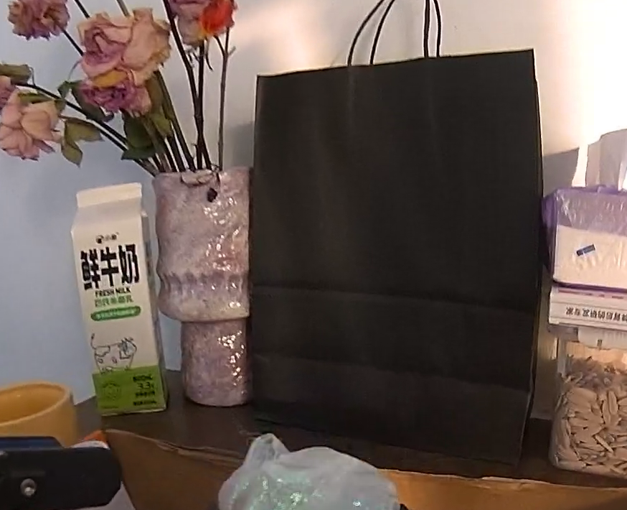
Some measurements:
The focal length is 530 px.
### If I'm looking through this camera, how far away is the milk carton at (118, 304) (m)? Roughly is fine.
0.50 m

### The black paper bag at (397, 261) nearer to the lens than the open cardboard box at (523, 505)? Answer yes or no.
no

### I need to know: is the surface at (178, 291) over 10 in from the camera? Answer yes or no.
yes

